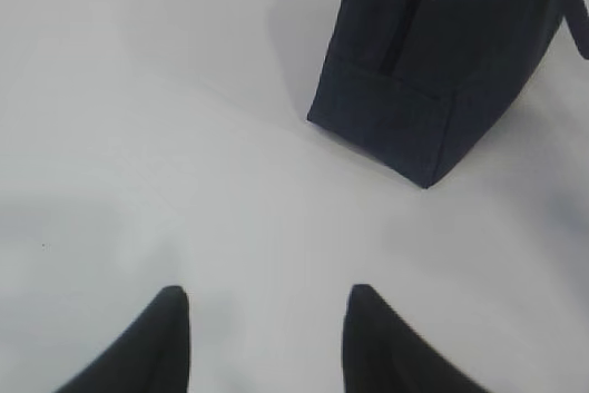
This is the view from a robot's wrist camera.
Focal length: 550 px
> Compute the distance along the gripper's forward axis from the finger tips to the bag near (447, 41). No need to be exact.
Around 11 in to go.
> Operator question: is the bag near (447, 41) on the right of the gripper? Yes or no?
Yes
